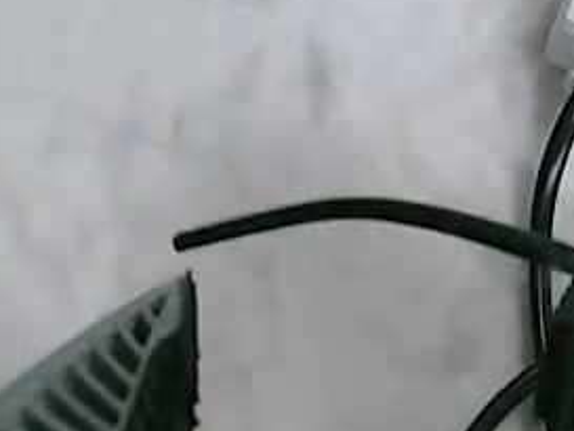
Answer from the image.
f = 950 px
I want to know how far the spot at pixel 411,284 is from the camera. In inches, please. around 8.6 inches
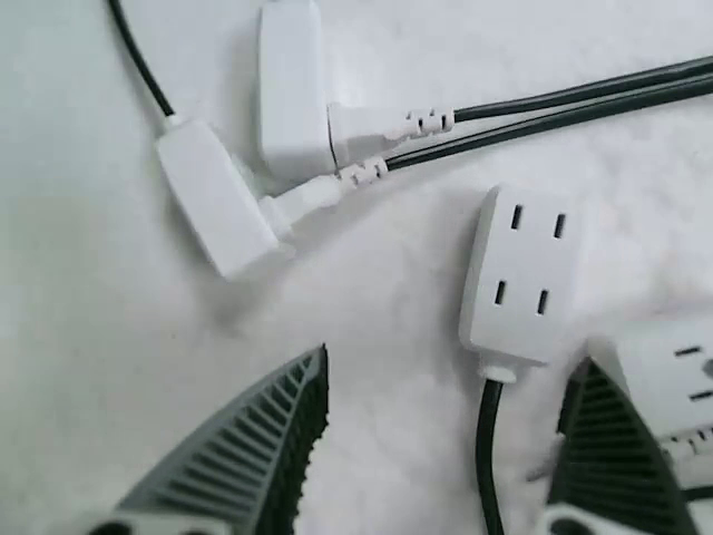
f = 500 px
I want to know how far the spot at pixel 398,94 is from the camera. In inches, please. around 6.8 inches
